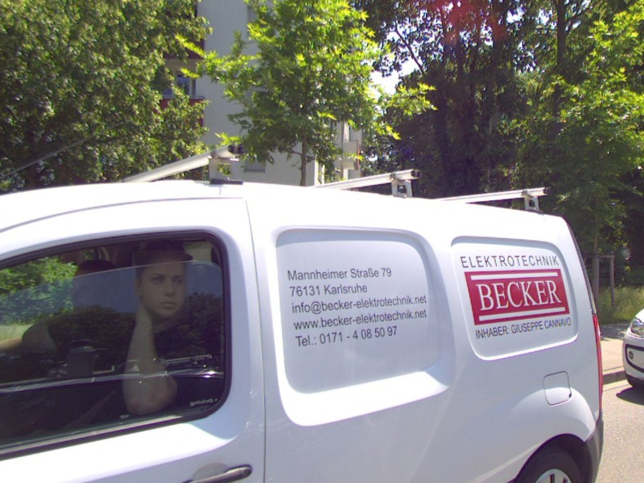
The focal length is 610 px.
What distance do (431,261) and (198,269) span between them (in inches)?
39.2

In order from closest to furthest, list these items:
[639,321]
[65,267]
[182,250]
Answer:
[65,267]
[182,250]
[639,321]

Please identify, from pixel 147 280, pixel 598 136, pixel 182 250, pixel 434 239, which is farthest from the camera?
pixel 598 136

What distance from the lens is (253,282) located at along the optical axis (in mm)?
1913

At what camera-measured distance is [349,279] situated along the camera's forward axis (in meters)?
2.25

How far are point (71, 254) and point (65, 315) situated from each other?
110cm

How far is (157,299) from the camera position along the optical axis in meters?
2.00

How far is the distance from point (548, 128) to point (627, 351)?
1749 centimetres

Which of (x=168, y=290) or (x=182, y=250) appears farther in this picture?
(x=182, y=250)

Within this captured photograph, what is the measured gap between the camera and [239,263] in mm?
1918

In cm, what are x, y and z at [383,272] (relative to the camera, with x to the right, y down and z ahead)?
(24, 11, 235)

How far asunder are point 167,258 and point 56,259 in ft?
1.54

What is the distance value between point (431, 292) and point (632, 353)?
5.17m

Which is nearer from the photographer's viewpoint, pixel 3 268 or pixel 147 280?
pixel 3 268

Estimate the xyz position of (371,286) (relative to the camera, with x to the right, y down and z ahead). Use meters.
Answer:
(0.19, 0.17, 2.29)

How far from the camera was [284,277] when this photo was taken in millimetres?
2061

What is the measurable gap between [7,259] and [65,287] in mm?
158

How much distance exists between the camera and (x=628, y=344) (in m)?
6.58

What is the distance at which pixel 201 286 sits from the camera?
6.78ft

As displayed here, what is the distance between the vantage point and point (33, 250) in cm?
170

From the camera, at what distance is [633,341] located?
649 cm

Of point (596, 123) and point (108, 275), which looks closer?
point (108, 275)

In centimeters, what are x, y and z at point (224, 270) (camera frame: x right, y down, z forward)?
(-31, 9, 197)
